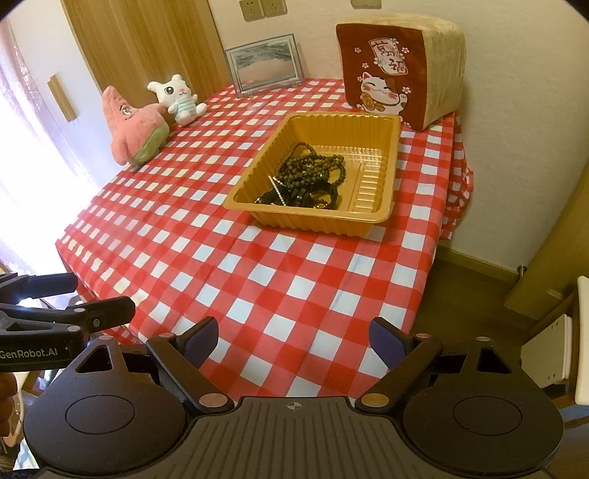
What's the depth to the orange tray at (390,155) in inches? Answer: 13.6
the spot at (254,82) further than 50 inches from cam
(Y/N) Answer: N
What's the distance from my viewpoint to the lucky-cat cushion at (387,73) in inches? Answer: 17.4
